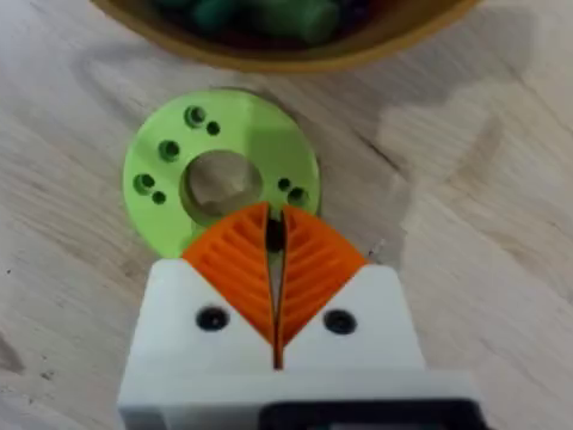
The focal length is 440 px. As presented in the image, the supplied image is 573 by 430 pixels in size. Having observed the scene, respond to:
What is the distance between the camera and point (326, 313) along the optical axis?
4.69 inches

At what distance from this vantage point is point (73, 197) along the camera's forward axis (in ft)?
0.695

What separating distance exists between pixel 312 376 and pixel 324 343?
1.2cm

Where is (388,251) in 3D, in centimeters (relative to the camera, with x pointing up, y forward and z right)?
(-1.9, 23.1, 5.3)

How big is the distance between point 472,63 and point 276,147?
100 millimetres

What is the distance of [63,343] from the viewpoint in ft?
0.774

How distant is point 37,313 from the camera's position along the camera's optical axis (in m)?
0.230

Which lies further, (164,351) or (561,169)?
(561,169)

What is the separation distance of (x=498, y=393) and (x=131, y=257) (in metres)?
0.223

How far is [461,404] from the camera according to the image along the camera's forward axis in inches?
3.66

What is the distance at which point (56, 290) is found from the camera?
0.226 meters

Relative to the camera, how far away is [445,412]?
0.091m

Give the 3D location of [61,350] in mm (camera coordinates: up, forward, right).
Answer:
(-75, 237, -125)

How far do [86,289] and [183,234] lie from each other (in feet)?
0.232

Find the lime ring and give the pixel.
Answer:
(165, 157)

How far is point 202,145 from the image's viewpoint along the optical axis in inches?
7.39

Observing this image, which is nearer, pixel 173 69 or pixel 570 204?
pixel 173 69

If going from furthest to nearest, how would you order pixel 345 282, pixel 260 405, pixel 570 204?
1. pixel 570 204
2. pixel 345 282
3. pixel 260 405
